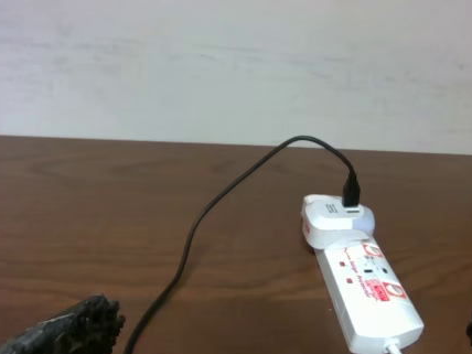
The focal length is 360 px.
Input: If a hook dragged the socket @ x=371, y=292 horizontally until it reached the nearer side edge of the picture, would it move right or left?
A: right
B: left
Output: A
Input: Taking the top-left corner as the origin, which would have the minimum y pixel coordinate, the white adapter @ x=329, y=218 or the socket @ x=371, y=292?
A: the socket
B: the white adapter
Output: B
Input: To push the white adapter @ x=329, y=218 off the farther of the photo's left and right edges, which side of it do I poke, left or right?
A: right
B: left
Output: A
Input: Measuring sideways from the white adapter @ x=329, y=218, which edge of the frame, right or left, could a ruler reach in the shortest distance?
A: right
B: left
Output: A
